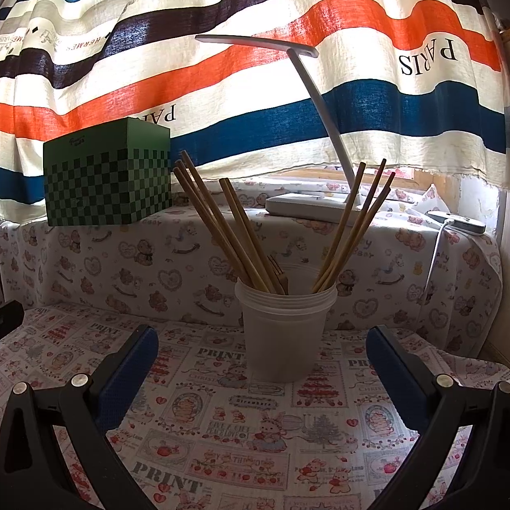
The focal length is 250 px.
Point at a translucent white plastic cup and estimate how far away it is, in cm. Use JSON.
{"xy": [284, 328], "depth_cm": 20.7}
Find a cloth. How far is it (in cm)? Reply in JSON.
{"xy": [206, 436], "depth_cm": 16.2}
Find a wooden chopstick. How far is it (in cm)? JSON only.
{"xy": [261, 261], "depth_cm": 27.2}
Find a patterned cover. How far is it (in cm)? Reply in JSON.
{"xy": [159, 267], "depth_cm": 31.6}
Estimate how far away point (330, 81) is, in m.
0.266
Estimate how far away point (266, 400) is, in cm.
20.8
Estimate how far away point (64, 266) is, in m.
0.325
